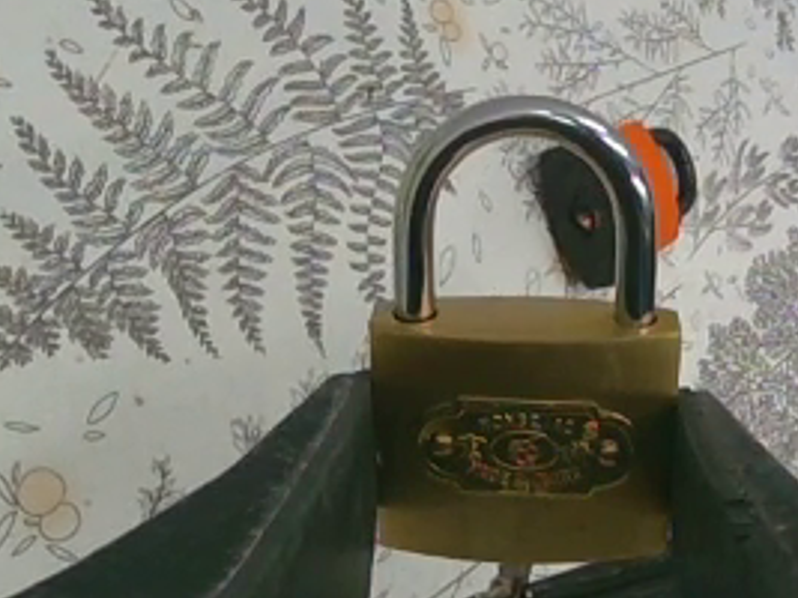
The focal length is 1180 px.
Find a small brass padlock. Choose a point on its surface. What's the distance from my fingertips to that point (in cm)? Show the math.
Where the fingertips would meet: pixel (524, 416), depth ~ 14.9 cm
Small brass padlock: pixel (521, 411), depth ~ 13.6 cm
Forward = object depth - fingertip depth = 13.6 - 14.9 = -1.3 cm
Right of the fingertips ~ 0.0 cm
Down from the fingertips ~ -0.2 cm
Total distance = sqrt(forward**2 + right**2 + down**2) = sqrt((-1.3)**2 + 0.0**2 + (-0.2)**2) = 1.3 cm
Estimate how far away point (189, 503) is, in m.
0.100
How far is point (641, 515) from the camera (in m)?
0.100
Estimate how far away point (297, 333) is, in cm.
29.2
